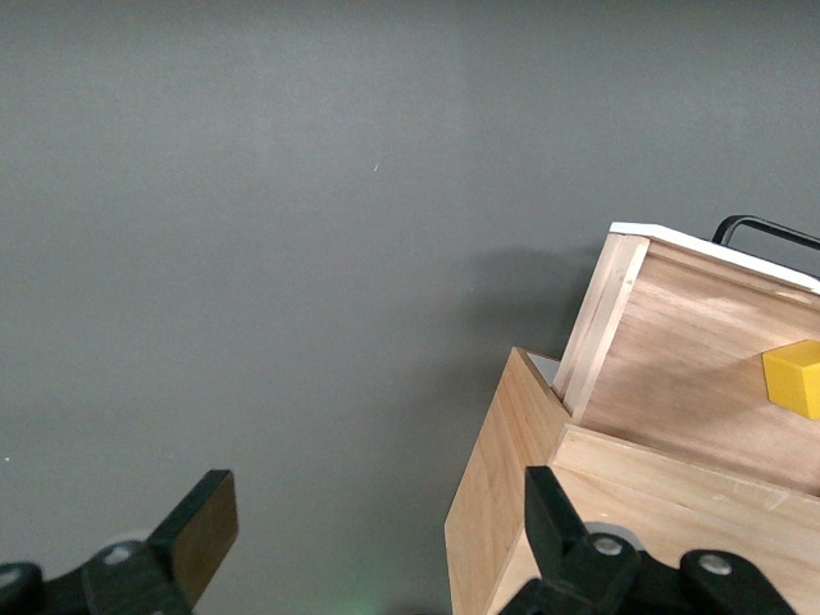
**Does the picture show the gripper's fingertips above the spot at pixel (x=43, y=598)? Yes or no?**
yes

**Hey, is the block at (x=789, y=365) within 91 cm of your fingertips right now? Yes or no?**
yes

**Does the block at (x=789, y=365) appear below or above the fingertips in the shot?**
above

